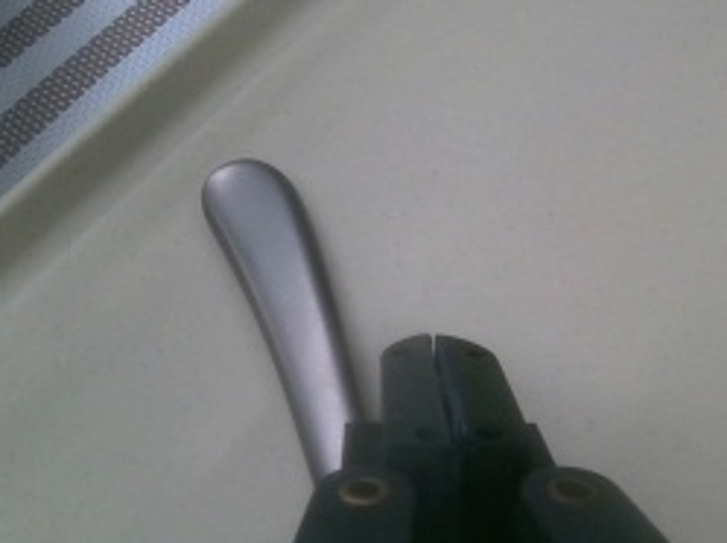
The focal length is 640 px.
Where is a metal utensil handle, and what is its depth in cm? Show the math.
Location: (281, 293)
Edge pixels: (259, 326), (330, 297)
Size in the image = sqrt((330 - 259)^2 + (326 - 297)^2) = 77 px
Actual size ≈ 1.4 cm
Depth = focal length * actual size / size in the image = 640 * 1.4 / 77 = 11.6 cm
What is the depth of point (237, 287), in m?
0.126
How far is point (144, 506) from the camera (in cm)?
11.3
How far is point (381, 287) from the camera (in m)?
0.125
